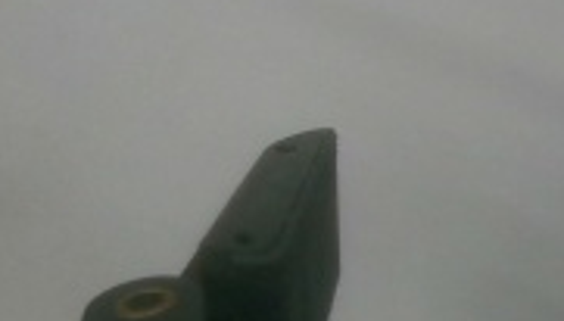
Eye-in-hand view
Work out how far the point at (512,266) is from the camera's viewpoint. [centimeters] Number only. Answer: 14.2
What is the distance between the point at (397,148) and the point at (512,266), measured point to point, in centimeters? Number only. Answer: 3.9
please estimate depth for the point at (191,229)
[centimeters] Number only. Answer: 16.4
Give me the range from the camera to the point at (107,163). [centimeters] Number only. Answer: 17.8
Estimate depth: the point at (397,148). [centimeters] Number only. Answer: 16.1
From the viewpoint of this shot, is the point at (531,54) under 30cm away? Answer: Yes.
